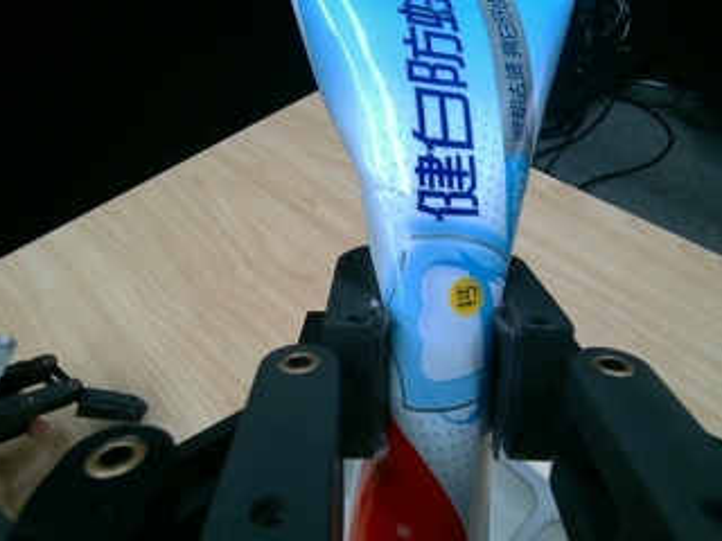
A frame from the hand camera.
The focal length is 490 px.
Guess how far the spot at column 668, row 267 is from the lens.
about 37.0 cm
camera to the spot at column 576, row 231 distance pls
about 40.8 cm
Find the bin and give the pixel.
I'd need a view that shows the bin, and this one doesn't.
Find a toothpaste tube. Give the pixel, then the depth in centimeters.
column 441, row 170, 8.1 cm
